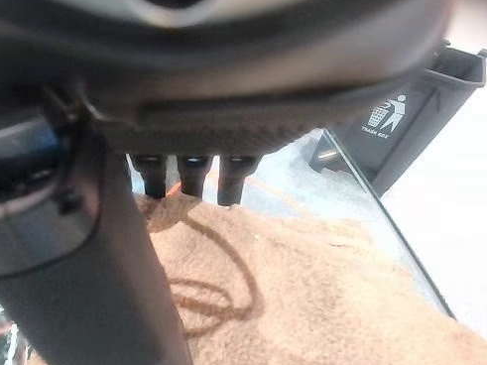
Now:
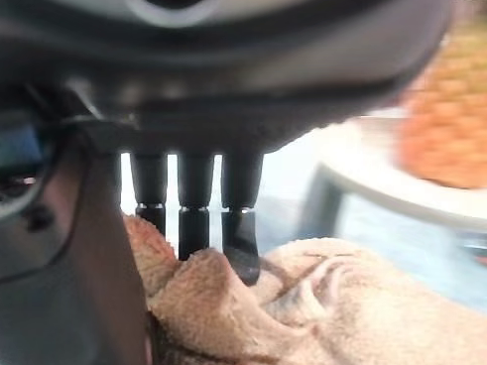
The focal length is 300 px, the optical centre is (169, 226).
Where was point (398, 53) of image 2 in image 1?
on the gripper
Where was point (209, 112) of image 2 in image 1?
on the gripper
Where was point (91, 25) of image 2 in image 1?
on the gripper
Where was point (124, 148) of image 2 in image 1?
on the gripper
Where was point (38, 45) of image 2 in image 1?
on the gripper
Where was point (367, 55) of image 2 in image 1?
on the gripper
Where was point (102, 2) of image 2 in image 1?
on the gripper
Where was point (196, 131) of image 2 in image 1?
on the gripper
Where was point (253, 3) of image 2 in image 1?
on the gripper
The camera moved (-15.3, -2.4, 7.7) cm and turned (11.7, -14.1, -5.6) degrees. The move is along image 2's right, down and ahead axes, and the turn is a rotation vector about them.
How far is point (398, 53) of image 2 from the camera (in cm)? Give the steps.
In image 1: it moves with the camera, so can't triangulate
Depth by eye ≈ 4.6 cm
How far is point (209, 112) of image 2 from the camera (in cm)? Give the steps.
In image 1: it moves with the camera, so can't triangulate
Depth by eye ≈ 5.5 cm
